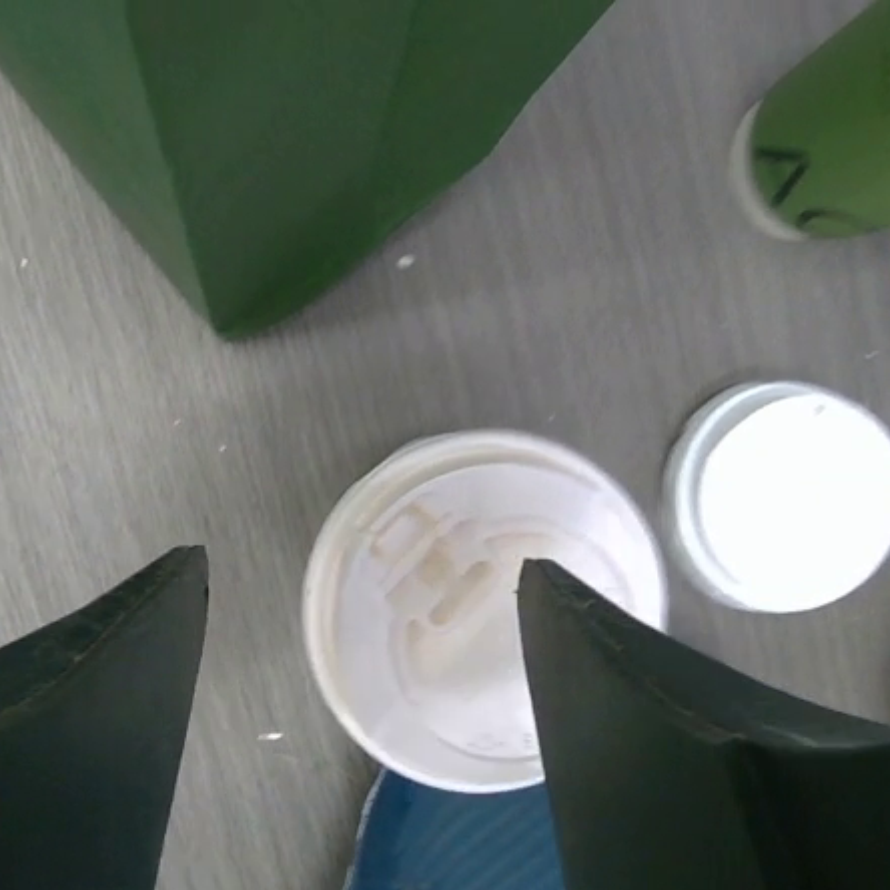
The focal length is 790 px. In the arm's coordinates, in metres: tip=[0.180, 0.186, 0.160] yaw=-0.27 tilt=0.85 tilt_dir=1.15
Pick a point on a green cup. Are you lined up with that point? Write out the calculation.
Green cup: pixel (884, 131)
Going straight down, the gripper lands at: (339, 555)
Gap right in the picture ~ 0.164 m
Gap up in the picture ~ 0.119 m
Picture right, in the arm's axes = (cos(yaw), sin(yaw)) = (cos(-0.27), sin(-0.27)) = (0.964, -0.267)
Picture up, in the arm's axes = (-sin(yaw), cos(yaw)) = (0.267, 0.964)
Move = gap right * picture right + gap up * picture up = 0.164 * (0.964, -0.267) + 0.119 * (0.267, 0.964) = (0.190, 0.071) m
Target = tip + move = (0.180, 0.186) + (0.190, 0.071) = (0.370, 0.257) m
Distance to move = sqrt(0.190**2 + 0.071**2) = 0.203 m
Lined up (within 0.02 m)? 0.203 >= 0.02, so no
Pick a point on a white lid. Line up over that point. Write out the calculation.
White lid: pixel (417, 560)
Going straight down, the gripper lands at: (339, 555)
Gap right in the picture ~ 0.018 m
Gap up in the picture ~ -0.001 m
Picture right, in the arm's axes = (cos(yaw), sin(yaw)) = (cos(-0.27), sin(-0.27)) = (0.964, -0.267)
Picture up, in the arm's axes = (-sin(yaw), cos(yaw)) = (0.267, 0.964)
Move = gap right * picture right + gap up * picture up = 0.018 * (0.964, -0.267) + (-0.001) * (0.267, 0.964) = (0.017, -0.006) m
Target = tip + move = (0.180, 0.186) + (0.017, -0.006) = (0.197, 0.180) m
Distance to move = sqrt(0.017**2 + (-0.006)**2) = 0.018 m
Already lined up (within 0.02 m)? 0.018 < 0.02, so yes
